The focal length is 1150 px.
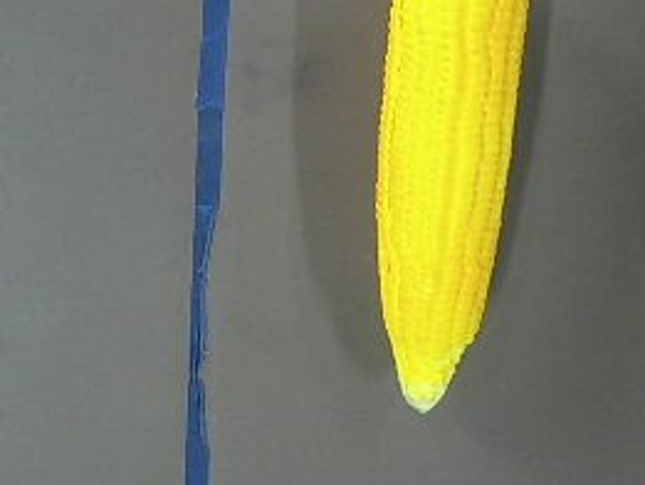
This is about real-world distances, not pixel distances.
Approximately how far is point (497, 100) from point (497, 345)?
0.398ft

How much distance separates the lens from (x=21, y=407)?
46.8 cm

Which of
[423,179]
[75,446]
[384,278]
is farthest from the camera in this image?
[75,446]

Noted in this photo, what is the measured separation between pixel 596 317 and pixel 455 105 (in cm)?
13.3

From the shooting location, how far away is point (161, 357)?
18.45 inches

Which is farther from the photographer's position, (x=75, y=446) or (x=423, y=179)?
(x=75, y=446)

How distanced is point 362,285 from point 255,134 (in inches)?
3.01

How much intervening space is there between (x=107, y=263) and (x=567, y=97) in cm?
19.3

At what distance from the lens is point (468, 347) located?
48.5 cm

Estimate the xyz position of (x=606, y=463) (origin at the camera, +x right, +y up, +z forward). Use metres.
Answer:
(0.120, -0.093, 0.510)

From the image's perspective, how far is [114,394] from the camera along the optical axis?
471 millimetres

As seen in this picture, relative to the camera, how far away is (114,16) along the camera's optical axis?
42.3cm

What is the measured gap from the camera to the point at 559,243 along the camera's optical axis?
47.5 centimetres

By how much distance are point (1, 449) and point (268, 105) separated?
179 millimetres

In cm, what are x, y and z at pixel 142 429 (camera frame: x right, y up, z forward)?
(-7.4, -7.6, 47.8)

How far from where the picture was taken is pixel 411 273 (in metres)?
0.429

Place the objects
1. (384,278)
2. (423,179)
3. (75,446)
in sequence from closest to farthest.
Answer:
1. (423,179)
2. (384,278)
3. (75,446)

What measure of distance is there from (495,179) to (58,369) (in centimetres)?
19.0

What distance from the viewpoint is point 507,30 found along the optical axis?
1.311 ft

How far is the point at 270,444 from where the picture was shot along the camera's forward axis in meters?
0.487

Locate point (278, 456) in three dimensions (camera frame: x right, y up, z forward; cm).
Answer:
(-1.9, -8.8, 48.9)
